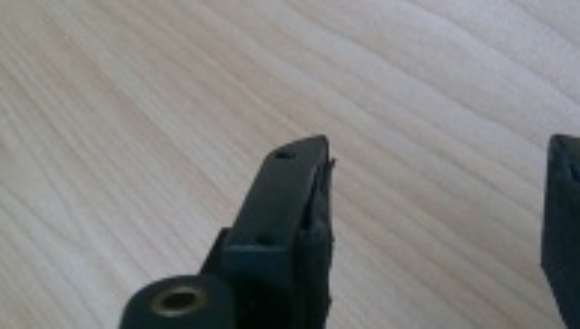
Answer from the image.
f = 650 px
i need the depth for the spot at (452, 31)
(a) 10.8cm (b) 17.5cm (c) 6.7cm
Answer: b
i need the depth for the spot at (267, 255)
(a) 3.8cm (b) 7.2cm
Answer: b
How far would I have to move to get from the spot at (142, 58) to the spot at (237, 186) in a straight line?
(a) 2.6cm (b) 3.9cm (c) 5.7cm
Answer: c
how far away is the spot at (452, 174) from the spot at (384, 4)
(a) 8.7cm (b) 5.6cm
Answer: b
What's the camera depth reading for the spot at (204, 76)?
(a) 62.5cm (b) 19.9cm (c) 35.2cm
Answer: b
